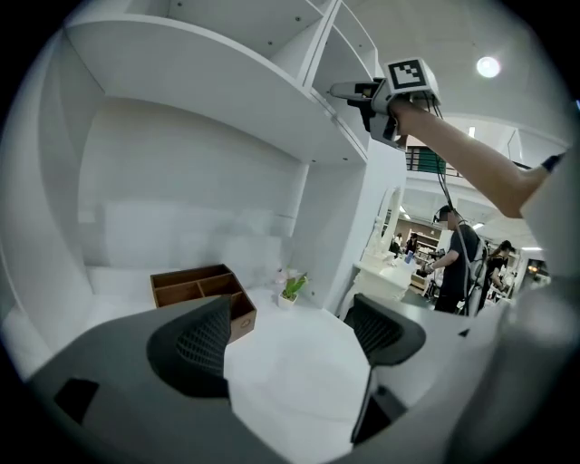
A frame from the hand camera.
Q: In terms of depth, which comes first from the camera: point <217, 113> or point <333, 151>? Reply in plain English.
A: Between point <217, 113> and point <333, 151>, the one closer to the camera is point <217, 113>.
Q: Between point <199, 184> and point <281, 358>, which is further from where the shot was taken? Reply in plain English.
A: Between point <281, 358> and point <199, 184>, the one lying at greater depth is point <199, 184>.
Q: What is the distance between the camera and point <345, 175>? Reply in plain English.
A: The camera is separated from point <345, 175> by 40.4 cm.
